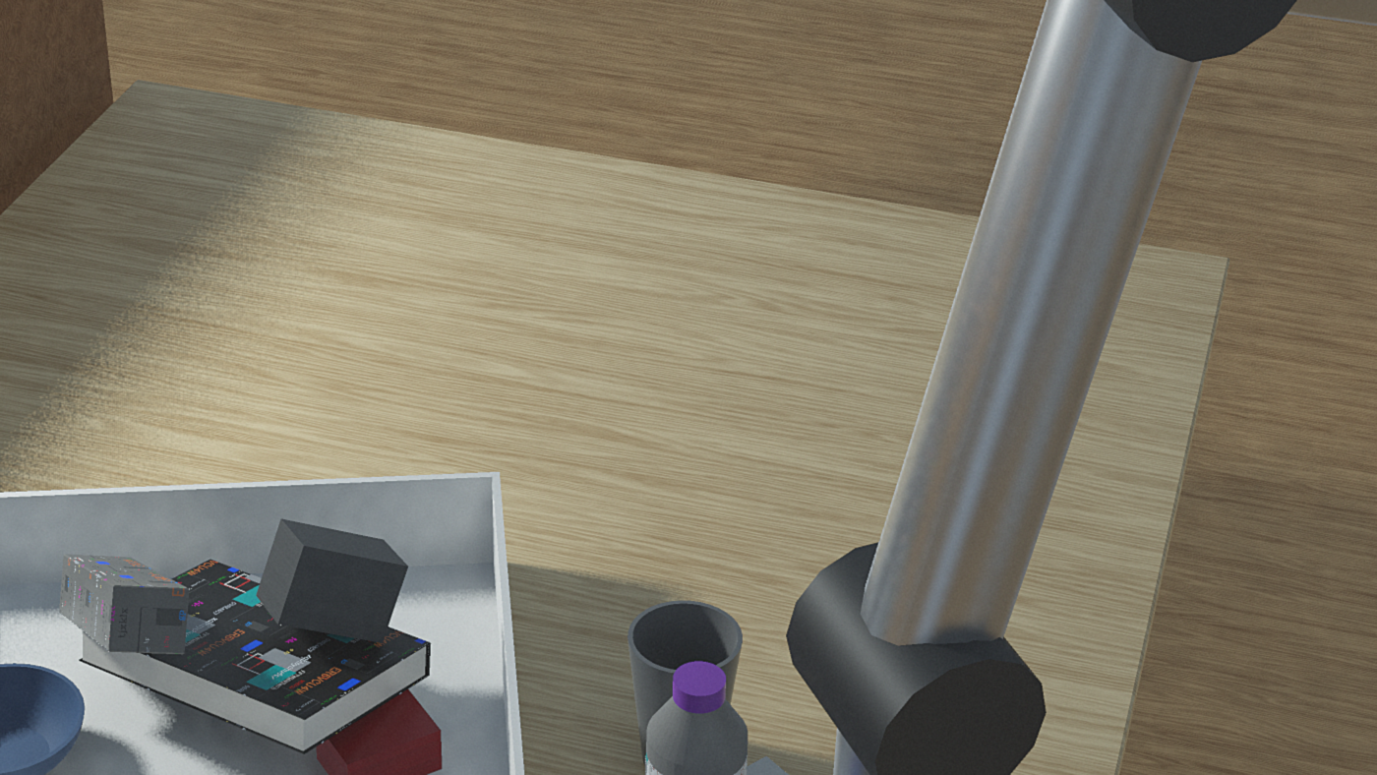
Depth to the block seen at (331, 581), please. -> 1.58 metres.
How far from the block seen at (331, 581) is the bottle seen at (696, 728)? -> 0.26 metres.
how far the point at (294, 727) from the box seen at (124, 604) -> 0.13 metres.
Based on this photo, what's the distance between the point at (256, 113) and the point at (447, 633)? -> 0.75 metres.
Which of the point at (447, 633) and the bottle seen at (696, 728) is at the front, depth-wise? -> The bottle seen at (696, 728).
